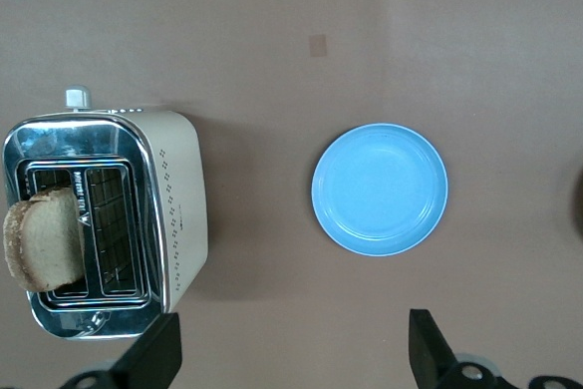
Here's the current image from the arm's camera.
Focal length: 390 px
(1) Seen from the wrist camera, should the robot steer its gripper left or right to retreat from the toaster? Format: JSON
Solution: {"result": "right"}
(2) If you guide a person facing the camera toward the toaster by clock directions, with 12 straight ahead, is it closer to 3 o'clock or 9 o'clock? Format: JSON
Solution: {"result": "3 o'clock"}
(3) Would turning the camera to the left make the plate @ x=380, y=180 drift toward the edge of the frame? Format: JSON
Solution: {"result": "yes"}
